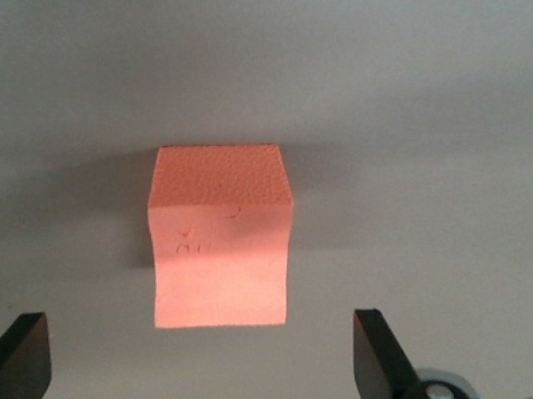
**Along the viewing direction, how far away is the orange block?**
204 mm

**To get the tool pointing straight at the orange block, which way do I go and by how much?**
5 mm right, then 24 mm up

